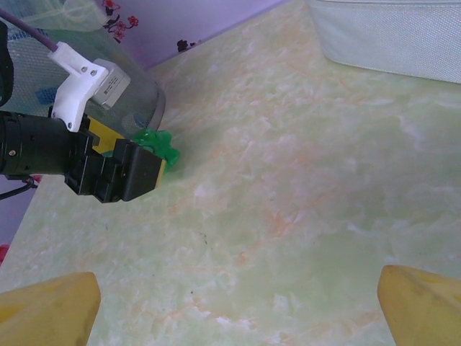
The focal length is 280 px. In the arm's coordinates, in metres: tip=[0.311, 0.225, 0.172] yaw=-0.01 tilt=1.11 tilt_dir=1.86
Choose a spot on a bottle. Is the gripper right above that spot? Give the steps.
Bottle: pixel (158, 143)
Spot straight below the gripper: (351, 323)
Error right in the picture ≈ -0.168 m
Error up in the picture ≈ 0.206 m
Picture right, in the arm's axes = (cos(yaw), sin(yaw)) = (cos(-0.01), sin(-0.01)) = (1.000, -0.010)
Picture up, in the arm's axes = (-sin(yaw), cos(yaw)) = (0.010, 1.000)
Move = error right · picture right + error up · picture up = -0.168 · (1.000, -0.010) + 0.206 · (0.010, 1.000) = (-0.166, 0.208) m
New position = tip + move = (0.311, 0.225) + (-0.166, 0.208) = (0.145, 0.433) m
Length of the move = √((-0.166)² + 0.208²) = 0.266 m
Lined up (within 0.02 m)? 0.266 ≥ 0.02, so no
